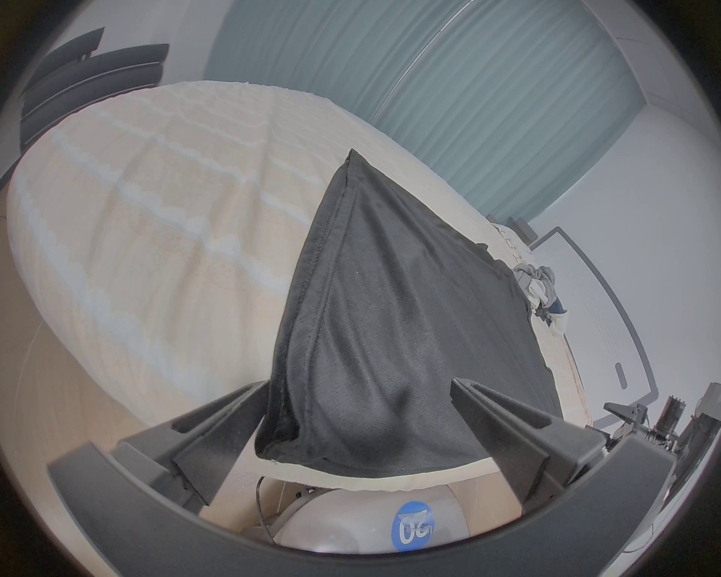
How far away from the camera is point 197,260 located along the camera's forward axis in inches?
3.85

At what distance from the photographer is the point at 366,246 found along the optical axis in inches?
7.68

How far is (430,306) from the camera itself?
200mm

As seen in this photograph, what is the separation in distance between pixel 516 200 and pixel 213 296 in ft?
7.014

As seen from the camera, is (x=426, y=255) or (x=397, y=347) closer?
(x=397, y=347)

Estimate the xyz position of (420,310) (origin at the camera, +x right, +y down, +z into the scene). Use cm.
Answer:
(6.0, 2.0, 18.5)

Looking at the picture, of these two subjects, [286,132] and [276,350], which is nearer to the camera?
[276,350]

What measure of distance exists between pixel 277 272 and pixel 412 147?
5.208ft

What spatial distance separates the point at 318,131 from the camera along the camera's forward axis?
35.6 centimetres

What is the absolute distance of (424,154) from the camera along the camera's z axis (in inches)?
49.53

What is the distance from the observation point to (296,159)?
227 mm

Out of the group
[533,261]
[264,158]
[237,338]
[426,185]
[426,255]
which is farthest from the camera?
[533,261]

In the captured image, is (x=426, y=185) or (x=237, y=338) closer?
(x=237, y=338)

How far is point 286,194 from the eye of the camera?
6.95 inches

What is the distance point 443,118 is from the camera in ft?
3.419

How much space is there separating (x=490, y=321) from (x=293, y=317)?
289 mm

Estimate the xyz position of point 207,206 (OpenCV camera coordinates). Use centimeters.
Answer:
(-11.6, -6.3, 11.9)

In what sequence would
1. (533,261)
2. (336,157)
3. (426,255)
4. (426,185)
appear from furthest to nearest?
(533,261)
(426,185)
(336,157)
(426,255)

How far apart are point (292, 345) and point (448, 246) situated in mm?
314

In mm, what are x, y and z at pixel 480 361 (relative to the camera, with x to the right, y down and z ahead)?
(141, 84, 199)

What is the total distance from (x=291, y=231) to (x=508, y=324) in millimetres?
380

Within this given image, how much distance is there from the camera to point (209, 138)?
0.524 feet

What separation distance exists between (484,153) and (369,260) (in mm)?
1709
